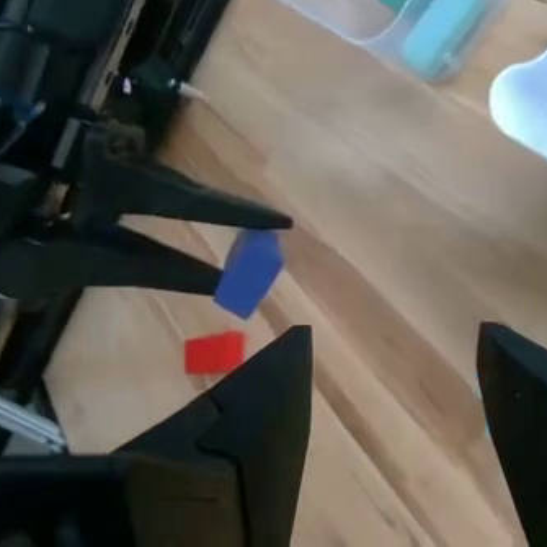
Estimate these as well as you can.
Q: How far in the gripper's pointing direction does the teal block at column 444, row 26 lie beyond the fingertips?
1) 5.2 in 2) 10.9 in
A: 2
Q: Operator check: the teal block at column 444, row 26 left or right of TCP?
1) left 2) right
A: 2
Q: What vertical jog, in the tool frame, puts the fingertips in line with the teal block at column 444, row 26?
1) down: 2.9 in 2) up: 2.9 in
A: 2
